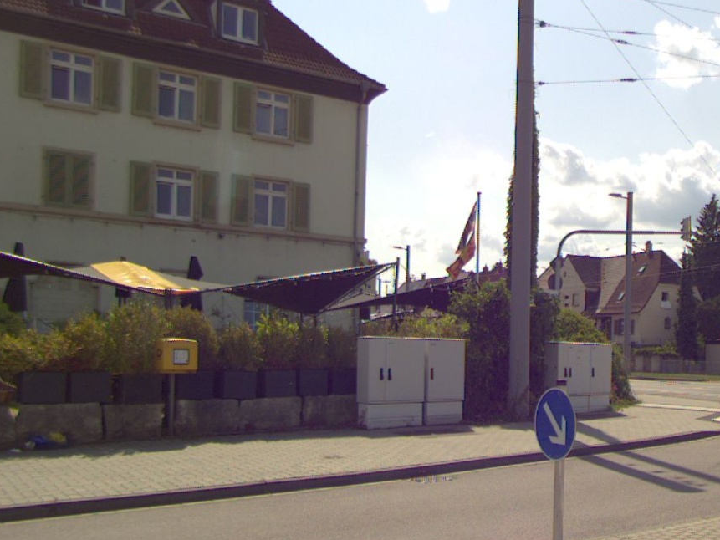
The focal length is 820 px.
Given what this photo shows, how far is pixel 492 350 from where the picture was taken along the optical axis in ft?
54.9

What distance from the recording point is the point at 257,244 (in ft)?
96.3

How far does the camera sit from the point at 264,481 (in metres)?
9.06

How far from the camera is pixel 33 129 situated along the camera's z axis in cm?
2710

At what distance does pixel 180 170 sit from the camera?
94.2 feet

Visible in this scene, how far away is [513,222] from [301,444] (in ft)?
21.1

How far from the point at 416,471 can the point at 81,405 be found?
501 cm

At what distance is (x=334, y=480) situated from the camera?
941cm

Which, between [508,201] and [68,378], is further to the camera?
[508,201]

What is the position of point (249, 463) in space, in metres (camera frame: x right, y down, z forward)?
(-1.25, 2.16, 9.81)

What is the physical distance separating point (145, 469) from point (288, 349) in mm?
4737

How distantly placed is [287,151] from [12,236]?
372 inches

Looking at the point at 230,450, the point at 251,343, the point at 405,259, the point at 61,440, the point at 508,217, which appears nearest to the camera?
the point at 230,450

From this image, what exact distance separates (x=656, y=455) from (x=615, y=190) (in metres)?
29.8

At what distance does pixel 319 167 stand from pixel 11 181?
9.44 m

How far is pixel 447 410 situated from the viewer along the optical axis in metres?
14.8

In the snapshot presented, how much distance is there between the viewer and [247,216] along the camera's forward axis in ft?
95.9

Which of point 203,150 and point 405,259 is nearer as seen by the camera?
point 203,150

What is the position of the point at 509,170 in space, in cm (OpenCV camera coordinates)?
(288, -184, 1577)

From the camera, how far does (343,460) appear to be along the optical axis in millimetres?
9943

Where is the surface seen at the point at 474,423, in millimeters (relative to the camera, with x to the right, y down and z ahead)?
(1945, 2516, 13831)

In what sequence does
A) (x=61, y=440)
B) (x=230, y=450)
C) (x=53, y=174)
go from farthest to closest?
(x=53, y=174) → (x=61, y=440) → (x=230, y=450)

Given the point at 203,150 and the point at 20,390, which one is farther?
the point at 203,150
